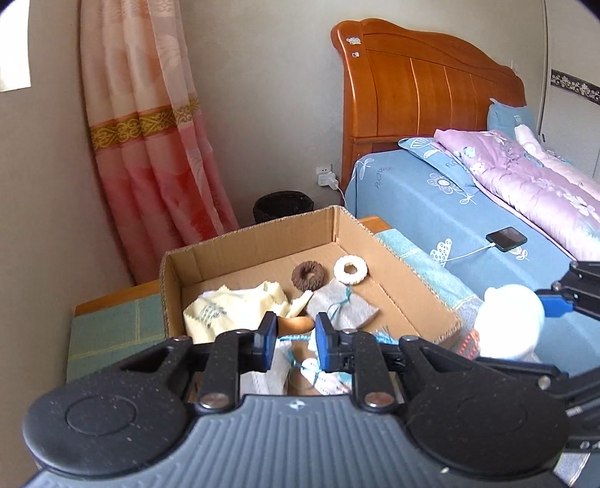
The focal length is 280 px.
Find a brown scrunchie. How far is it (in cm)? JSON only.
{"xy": [308, 275], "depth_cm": 37.5}
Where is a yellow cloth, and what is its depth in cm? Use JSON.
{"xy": [229, 306], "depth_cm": 32.1}
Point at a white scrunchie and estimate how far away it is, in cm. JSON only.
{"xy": [351, 269], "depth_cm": 37.5}
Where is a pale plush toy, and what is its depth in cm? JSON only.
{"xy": [512, 319], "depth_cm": 11.6}
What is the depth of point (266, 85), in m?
1.01
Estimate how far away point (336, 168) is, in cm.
136.8
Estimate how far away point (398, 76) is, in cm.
102.9
